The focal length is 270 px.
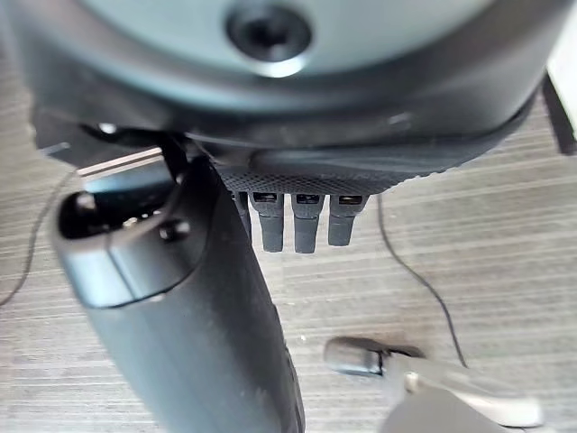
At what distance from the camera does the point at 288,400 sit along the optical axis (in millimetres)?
79

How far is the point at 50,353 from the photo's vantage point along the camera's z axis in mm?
753

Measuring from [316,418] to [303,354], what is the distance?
0.446 feet

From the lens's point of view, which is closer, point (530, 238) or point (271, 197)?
point (271, 197)

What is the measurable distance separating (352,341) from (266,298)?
596 millimetres

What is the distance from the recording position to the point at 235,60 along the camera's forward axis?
4.7cm

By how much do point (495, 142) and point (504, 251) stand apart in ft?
2.15

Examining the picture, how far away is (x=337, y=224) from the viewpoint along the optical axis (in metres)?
0.15

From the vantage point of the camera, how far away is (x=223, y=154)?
0.07 meters

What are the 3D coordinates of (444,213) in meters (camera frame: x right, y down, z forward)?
(0.345, -0.028, 0.603)

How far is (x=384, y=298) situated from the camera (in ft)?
1.98

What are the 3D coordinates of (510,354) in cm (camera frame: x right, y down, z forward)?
(45.1, 26.2, 54.9)

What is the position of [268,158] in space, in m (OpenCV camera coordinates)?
(-0.005, -0.017, 0.069)

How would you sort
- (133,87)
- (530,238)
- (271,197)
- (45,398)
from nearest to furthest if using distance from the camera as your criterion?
(133,87) < (271,197) < (530,238) < (45,398)

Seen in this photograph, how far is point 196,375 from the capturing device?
0.200 ft

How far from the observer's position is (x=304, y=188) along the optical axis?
0.10 m

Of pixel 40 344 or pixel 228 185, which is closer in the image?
pixel 228 185

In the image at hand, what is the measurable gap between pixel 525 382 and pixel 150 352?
753 mm

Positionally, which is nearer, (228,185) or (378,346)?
(228,185)

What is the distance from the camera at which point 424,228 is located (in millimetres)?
606

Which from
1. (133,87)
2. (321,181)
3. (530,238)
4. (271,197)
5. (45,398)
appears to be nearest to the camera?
(133,87)

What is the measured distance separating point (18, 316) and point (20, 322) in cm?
2.0
